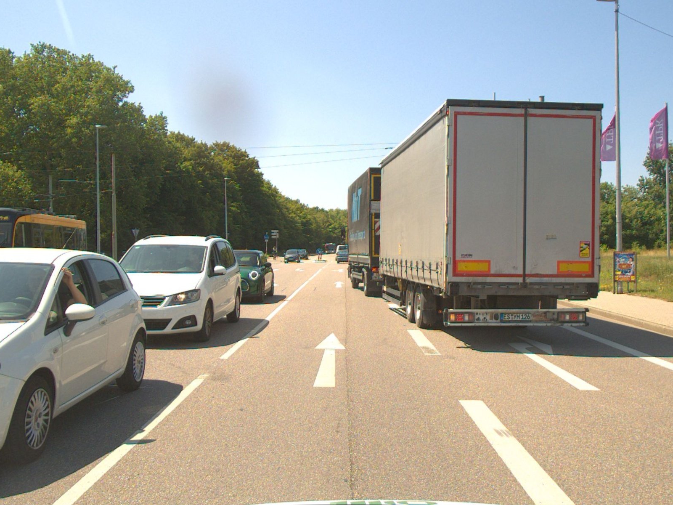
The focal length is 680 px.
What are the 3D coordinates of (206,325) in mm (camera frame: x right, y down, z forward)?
(-2121, 1141, 11150)

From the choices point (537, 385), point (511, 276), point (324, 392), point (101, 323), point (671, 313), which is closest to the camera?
point (101, 323)

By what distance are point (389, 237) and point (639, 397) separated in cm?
963

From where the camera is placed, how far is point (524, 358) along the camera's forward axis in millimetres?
9921

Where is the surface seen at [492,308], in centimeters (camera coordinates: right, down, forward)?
(283, 97, 1229)

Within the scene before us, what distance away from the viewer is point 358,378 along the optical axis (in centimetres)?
823

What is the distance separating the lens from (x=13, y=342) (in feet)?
15.7

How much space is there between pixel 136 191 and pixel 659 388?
73157mm

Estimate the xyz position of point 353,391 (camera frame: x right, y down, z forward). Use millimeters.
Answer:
(191, 1439, 7403)

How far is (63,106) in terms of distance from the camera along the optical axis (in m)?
75.3

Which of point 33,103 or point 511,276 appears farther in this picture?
point 33,103

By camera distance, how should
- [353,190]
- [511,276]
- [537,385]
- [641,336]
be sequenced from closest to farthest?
1. [537,385]
2. [511,276]
3. [641,336]
4. [353,190]

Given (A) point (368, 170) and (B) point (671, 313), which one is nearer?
(B) point (671, 313)

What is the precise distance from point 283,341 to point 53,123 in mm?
66745

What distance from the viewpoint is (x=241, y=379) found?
8135mm

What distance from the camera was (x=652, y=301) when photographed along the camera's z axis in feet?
57.4

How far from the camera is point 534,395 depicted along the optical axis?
289 inches

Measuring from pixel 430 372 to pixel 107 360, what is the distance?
3.98 metres

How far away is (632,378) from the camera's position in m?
8.27

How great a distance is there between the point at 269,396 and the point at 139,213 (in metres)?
75.7

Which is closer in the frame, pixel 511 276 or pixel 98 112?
pixel 511 276

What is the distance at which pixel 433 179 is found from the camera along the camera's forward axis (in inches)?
456

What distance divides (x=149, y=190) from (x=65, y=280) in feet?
244
